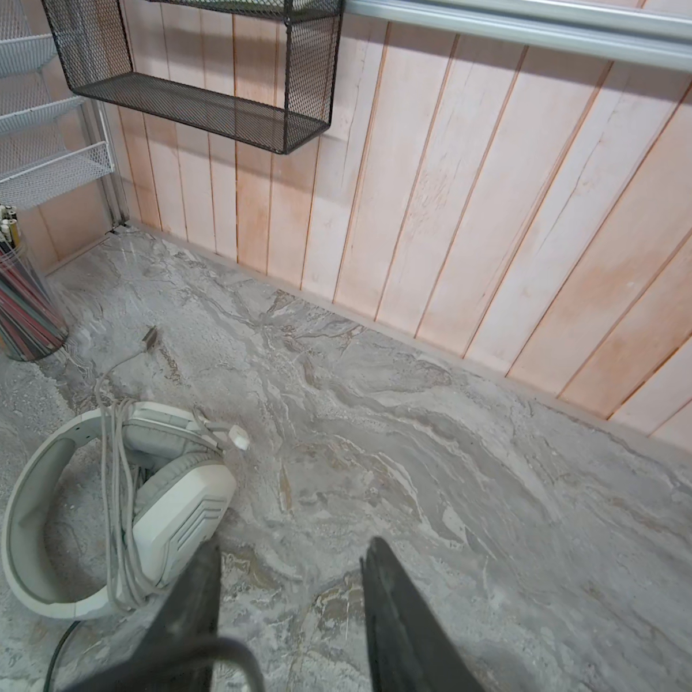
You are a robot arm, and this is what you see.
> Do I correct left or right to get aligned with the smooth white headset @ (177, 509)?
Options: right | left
left
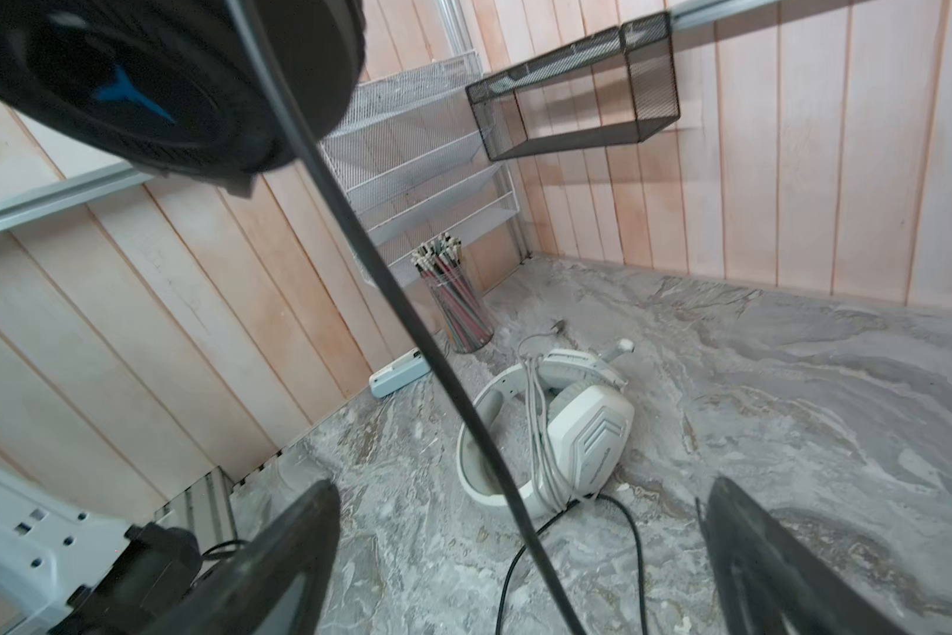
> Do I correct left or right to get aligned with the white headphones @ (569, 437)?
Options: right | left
right
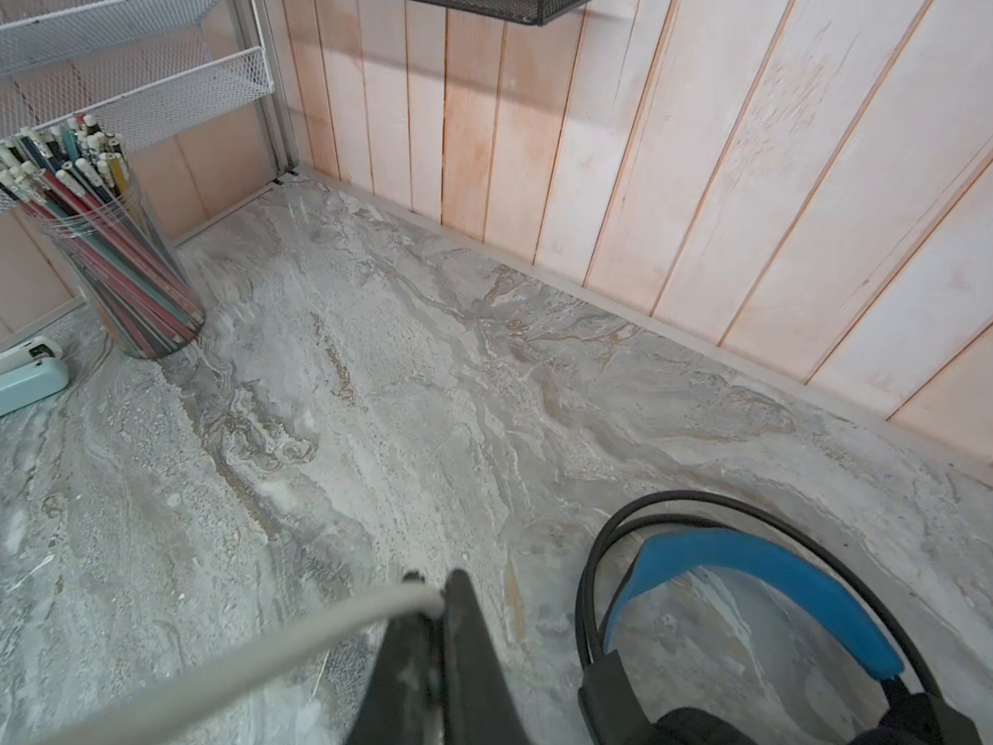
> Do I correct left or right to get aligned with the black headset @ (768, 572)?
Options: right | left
right
